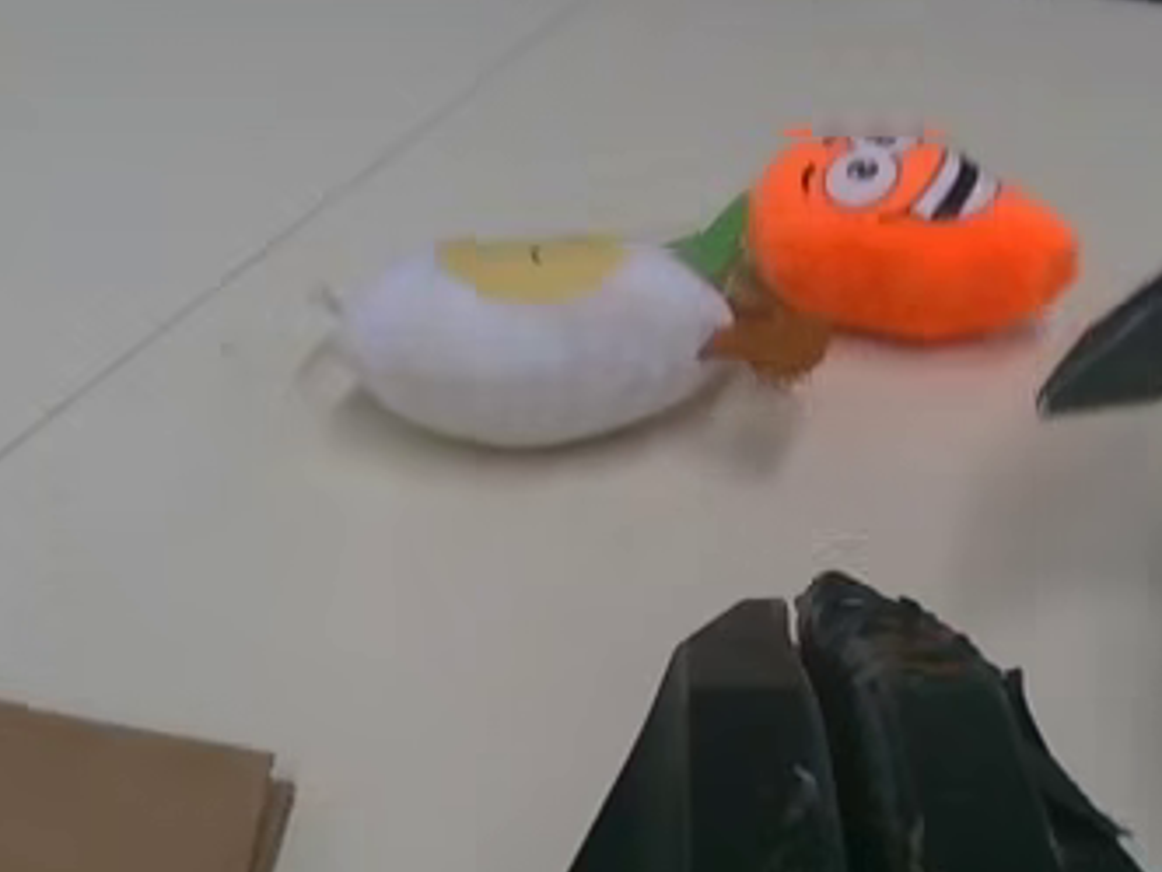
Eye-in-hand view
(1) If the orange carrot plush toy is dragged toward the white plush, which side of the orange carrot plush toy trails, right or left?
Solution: right
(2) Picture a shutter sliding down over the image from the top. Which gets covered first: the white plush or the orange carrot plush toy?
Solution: the orange carrot plush toy
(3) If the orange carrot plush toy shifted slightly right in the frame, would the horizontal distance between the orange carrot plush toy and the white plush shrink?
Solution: no
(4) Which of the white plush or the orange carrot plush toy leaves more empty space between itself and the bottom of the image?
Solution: the orange carrot plush toy
